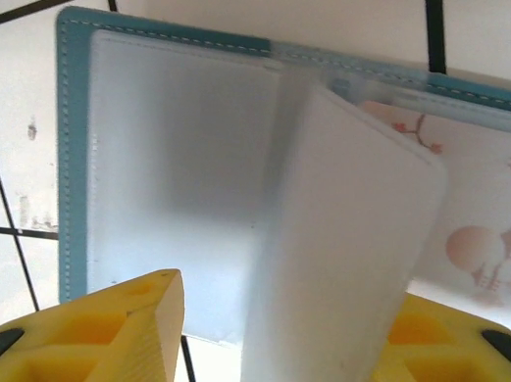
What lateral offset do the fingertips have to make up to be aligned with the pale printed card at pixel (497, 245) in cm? Right by 5.8cm
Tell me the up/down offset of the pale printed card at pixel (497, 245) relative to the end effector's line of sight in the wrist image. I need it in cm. Up by 1.1cm
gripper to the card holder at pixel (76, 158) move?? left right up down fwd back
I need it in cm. Left by 6.6cm, up by 0.5cm, forward by 6.0cm
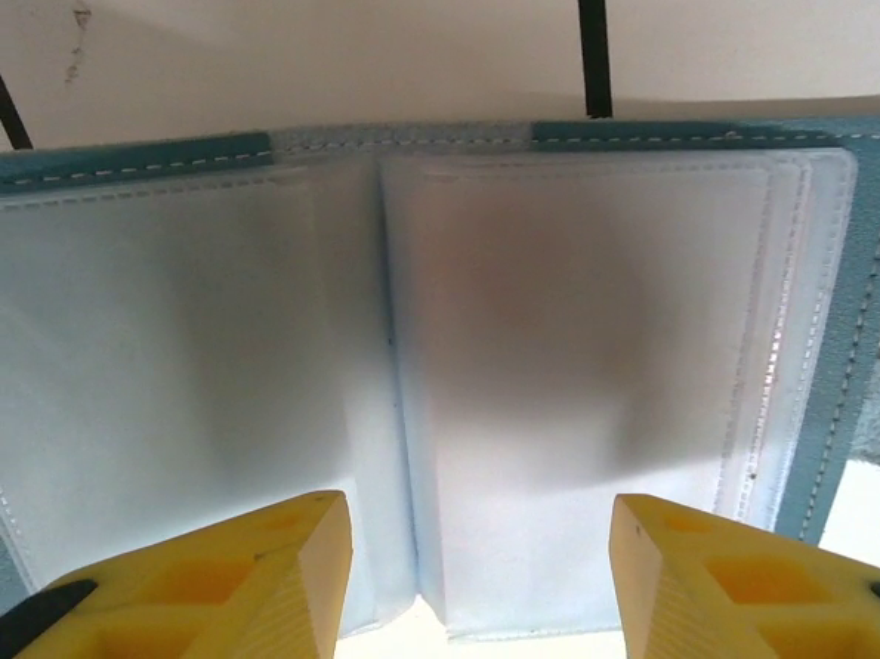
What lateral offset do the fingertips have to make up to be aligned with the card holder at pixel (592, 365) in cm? Right by 1.9cm
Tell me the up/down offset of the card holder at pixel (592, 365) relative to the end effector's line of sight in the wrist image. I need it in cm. Up by 2.0cm
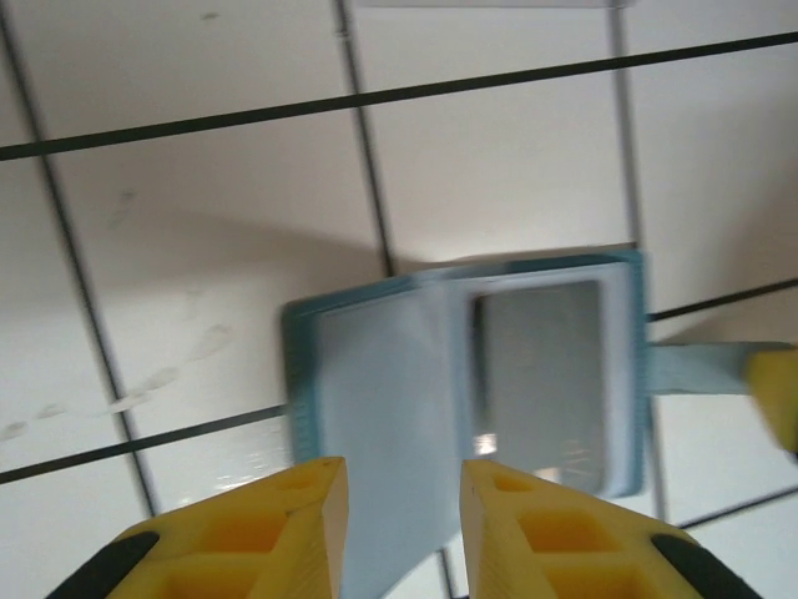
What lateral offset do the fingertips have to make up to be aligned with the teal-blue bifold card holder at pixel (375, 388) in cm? Left by 0.9cm
